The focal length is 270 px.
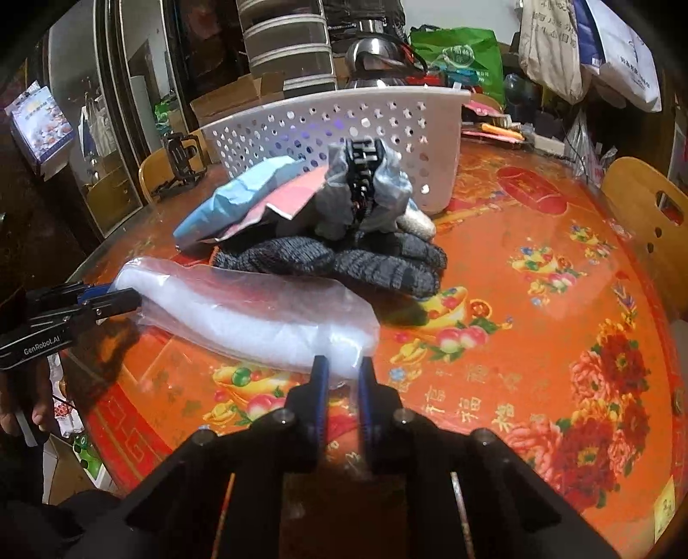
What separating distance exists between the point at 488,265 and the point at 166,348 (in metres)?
0.260

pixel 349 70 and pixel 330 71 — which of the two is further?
pixel 330 71

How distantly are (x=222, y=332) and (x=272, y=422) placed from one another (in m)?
0.087

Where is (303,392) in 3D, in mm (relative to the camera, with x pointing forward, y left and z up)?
(96, 15, -38)

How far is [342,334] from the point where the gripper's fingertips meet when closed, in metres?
0.017

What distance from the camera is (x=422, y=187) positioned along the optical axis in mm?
210

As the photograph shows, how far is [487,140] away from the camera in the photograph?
1.420 feet

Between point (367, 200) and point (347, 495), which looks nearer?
point (347, 495)

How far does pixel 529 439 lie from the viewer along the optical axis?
94 mm

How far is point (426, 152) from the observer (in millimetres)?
183

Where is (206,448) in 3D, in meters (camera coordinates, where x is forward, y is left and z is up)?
(0.061, 0.040, -0.046)

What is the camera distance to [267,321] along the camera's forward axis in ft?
0.472

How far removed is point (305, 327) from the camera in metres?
0.138

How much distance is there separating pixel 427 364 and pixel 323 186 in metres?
0.112

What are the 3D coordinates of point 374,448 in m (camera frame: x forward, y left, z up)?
(0.070, -0.010, -0.047)

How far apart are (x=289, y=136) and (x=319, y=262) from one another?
0.152 m

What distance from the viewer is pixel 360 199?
137mm

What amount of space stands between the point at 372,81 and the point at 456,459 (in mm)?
546

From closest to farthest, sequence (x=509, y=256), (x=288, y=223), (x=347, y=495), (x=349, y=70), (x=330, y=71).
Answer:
(x=347, y=495), (x=288, y=223), (x=509, y=256), (x=349, y=70), (x=330, y=71)

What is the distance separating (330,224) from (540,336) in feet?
0.508

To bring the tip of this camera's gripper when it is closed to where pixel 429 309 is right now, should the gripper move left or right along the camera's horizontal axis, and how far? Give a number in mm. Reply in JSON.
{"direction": "right", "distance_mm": 56}

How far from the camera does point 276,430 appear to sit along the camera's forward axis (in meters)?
0.072

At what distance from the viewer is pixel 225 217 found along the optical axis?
17.5 cm

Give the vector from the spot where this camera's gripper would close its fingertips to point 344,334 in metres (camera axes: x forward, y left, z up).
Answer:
(0.001, 0.000, 0.017)

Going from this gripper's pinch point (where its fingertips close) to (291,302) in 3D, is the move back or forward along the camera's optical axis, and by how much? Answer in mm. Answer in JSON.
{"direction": "forward", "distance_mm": 24}

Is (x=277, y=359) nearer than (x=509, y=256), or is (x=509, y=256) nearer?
(x=277, y=359)

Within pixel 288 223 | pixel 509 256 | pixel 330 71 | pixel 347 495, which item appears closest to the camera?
pixel 347 495
